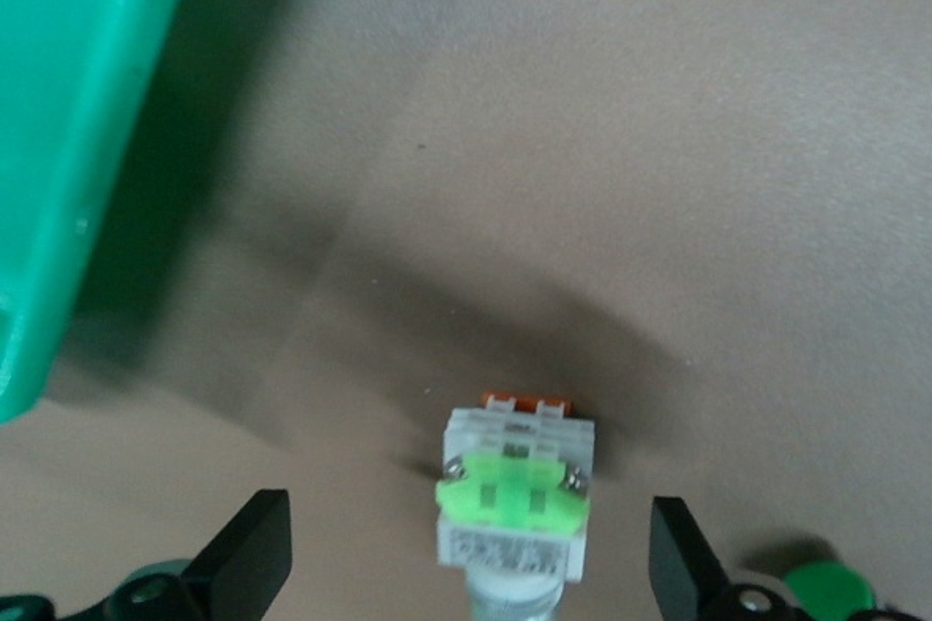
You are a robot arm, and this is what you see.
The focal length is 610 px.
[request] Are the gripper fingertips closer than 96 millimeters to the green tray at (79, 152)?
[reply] No.
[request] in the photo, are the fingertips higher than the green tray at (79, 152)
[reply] No.
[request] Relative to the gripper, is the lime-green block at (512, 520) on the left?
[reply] No.
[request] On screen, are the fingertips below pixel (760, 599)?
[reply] No.
